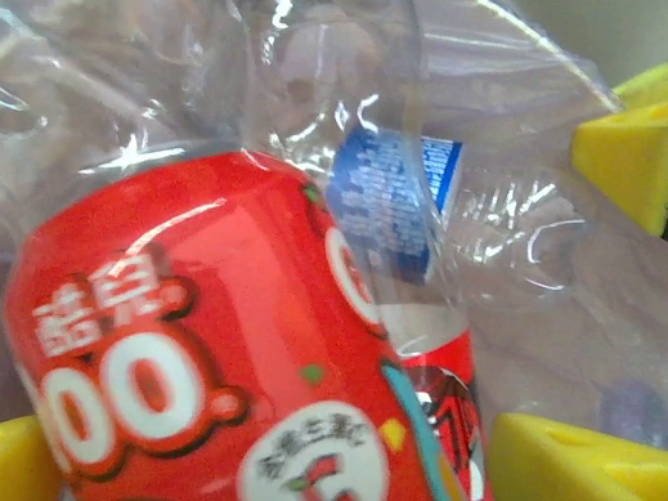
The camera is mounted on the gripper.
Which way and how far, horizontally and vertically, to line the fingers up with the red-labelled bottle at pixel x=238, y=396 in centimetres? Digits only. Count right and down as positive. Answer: [-0.5, -2.4]
